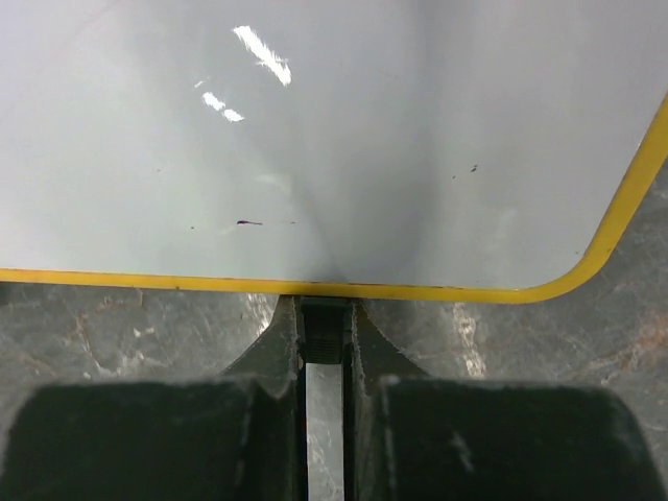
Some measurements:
What is the depth value of the small black clip at column 324, row 326? A rough figure will do. Say it as you would aloud.

Thirteen centimetres.

What is the depth value of the spot at column 270, row 149? A rough figure will do. Say it as you would aloud.

Eleven centimetres.

What is the depth value of the spot at column 641, row 278? A rough figure will do. Say it as you would aloud.

Fourteen centimetres.

What is the depth value of the spot at column 383, row 23? A rough figure will do. Say it as you would aloud.

Nine centimetres.

What is the depth value of the spot at column 468, row 115? A rough figure will do. Say it as you would aloud.

Ten centimetres.

